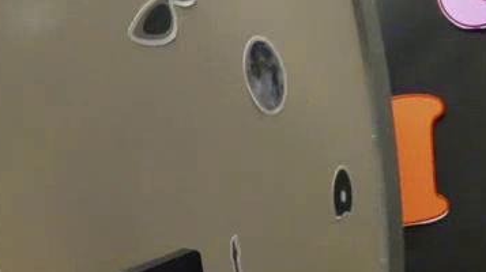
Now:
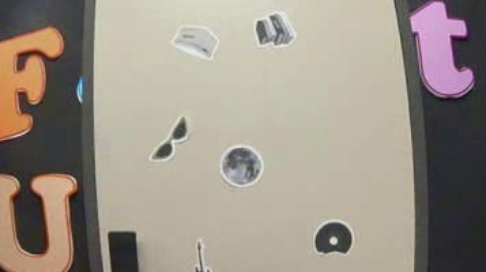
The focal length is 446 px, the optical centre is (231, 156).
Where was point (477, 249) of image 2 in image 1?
out of view
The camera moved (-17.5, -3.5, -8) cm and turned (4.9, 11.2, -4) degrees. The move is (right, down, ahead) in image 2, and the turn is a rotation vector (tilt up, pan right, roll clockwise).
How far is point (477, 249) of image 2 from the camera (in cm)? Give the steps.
In image 1: out of view, so can't triangulate
Depth ≈ 103.8 cm
